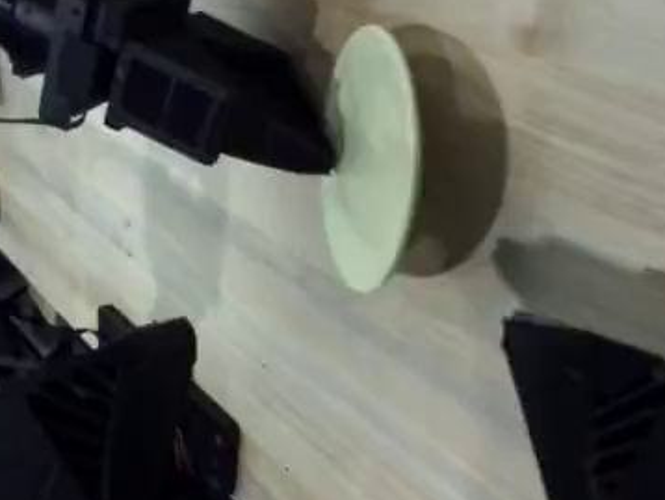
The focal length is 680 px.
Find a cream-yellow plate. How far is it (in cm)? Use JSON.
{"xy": [370, 184], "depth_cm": 30.3}
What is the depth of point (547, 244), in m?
0.271
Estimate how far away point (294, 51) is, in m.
0.354
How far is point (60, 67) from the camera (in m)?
0.287
